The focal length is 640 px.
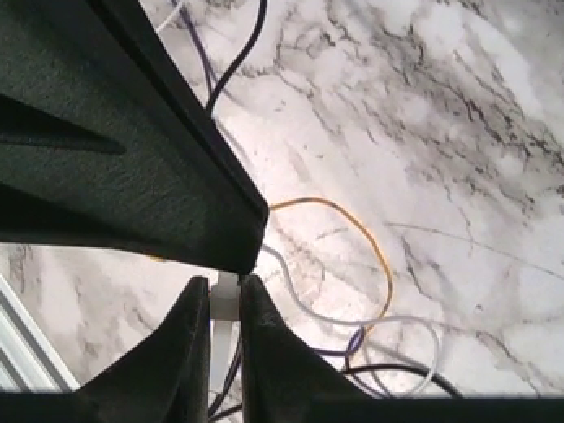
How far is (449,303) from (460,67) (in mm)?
95

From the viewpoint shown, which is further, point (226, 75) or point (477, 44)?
point (226, 75)

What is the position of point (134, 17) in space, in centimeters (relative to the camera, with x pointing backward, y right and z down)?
(-11.5, -2.7, -3.5)

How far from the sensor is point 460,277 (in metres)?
0.26

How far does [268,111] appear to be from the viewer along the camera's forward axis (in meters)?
0.28

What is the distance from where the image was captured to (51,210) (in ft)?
0.40

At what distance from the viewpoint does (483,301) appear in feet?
0.86

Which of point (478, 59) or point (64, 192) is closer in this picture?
point (64, 192)

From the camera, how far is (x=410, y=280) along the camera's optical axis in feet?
0.89

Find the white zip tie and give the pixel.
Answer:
[225, 296]

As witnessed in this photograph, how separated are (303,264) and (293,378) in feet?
0.67

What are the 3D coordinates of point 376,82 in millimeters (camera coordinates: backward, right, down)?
(-263, 38, -52)

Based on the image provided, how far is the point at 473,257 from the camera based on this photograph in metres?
0.26

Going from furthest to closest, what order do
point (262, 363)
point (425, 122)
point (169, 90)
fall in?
1. point (425, 122)
2. point (169, 90)
3. point (262, 363)

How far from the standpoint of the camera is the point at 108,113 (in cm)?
10.6

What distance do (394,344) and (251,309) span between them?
0.571ft

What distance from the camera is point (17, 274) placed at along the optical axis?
36.1cm

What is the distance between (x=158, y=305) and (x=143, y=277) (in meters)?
0.02
